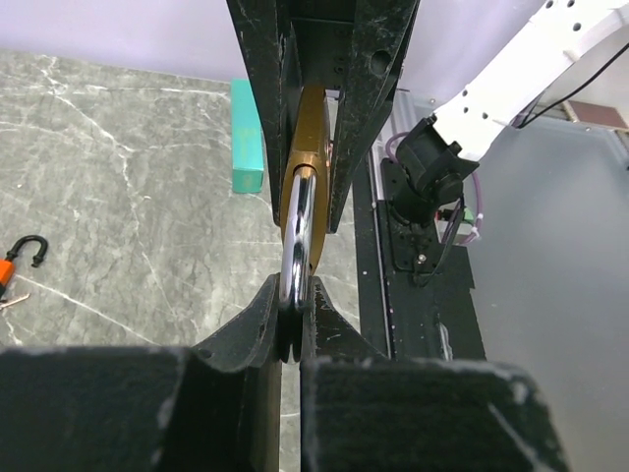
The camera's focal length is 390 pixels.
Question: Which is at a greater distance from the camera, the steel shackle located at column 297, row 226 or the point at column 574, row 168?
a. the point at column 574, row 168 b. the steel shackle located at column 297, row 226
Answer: a

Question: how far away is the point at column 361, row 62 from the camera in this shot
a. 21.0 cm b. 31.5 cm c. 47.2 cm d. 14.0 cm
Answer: d

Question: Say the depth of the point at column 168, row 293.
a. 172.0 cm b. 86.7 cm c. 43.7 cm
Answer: c

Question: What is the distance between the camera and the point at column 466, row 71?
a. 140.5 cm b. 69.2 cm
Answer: b

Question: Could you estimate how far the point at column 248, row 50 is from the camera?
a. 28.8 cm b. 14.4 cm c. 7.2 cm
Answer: b

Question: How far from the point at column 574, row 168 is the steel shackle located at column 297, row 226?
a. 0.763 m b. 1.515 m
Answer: a

